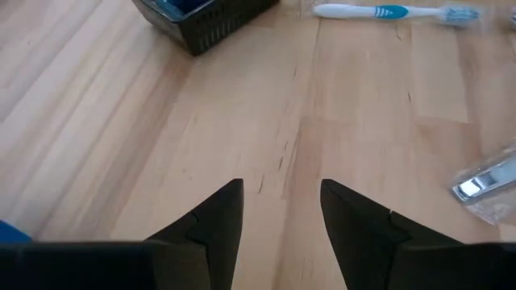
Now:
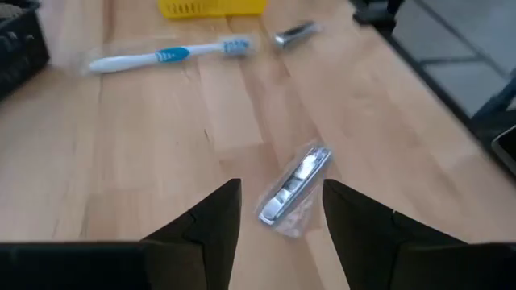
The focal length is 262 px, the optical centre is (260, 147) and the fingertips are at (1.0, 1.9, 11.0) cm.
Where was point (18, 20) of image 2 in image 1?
out of view
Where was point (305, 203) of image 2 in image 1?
[508, 197]
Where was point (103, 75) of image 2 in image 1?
[321, 19]
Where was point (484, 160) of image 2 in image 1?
out of view
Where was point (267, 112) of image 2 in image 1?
[479, 92]
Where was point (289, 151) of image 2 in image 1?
[499, 139]
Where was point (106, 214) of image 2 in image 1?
[315, 135]
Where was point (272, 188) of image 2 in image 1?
[476, 167]
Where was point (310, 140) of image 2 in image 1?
out of view
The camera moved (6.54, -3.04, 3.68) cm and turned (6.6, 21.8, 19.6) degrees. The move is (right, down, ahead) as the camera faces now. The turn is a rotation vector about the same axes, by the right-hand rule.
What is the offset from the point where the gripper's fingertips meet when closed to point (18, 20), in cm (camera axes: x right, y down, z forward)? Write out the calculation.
Match in image 1: out of view, so can't triangulate
Depth by eye ≈ 20.5 cm
Right of the camera ≈ -19.1 cm
Down from the camera ≈ -10.1 cm
From the fingertips = (right, down, depth) − fingertips = (-19.1, -10.1, 20.5) − (1.0, 1.9, 11.0) = (-20.1, -12.0, 9.5) cm
Between the fingers? no
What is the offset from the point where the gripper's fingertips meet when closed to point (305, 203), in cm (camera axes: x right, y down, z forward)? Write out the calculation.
Match in image 1: (508, 197)
Lens distortion: small
With the camera's turn undone = (508, 197) rotated by (-6.6, -21.8, -19.6) degrees = (372, 160)
Disparity in x = 372 − 305 = 67 px
Pixels from centre = 372 − 260 = 112 px
Depth = (focal length × move right − pixels from centre × move ahead) ÷ disparity = (262 × 6.54 − 112 × 3.68) ÷ 67 = (1713.48 − 412.16) ÷ 67 = 1301.32 ÷ 67 = 19.4 cm
Right of the camera = (x − centre x) × depth ÷ focal length = (305 − 260) × 19.4 ÷ 262 = 3.3 cm
Down from the camera = (y − centre y) × depth ÷ focal length = (203 − 147) × 19.4 ÷ 262 = 4.1 cm
From the fingertips = (right, down, depth) − fingertips = (3.3, 4.1, 19.4) − (1.0, 1.9, 11.0) = (2.3, 2.2, 8.4) cm
Between the fingers? no
